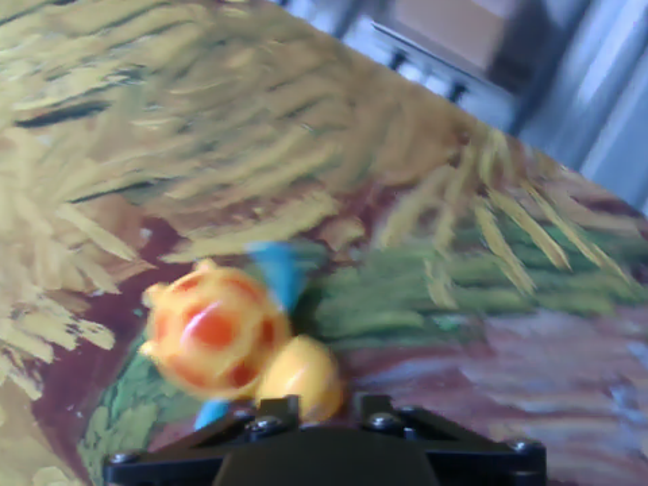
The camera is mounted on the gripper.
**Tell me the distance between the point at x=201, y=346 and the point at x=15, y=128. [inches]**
Just about 8.4 in.

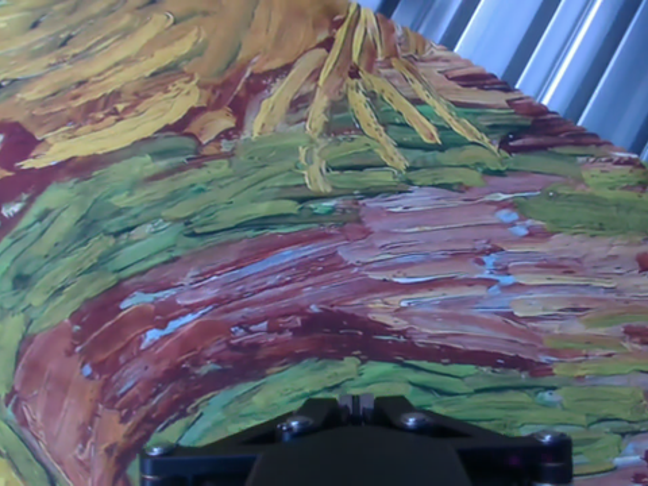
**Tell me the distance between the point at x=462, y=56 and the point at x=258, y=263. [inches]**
Just about 6.3 in.

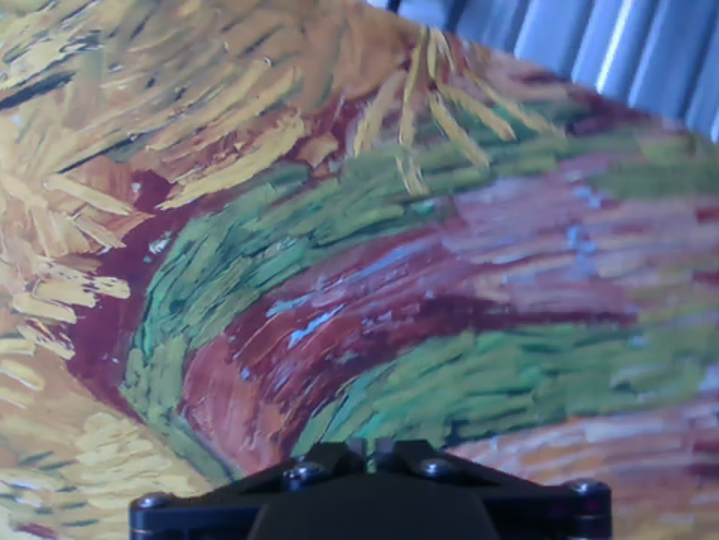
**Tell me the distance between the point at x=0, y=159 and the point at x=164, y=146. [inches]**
Just about 4.0 in.

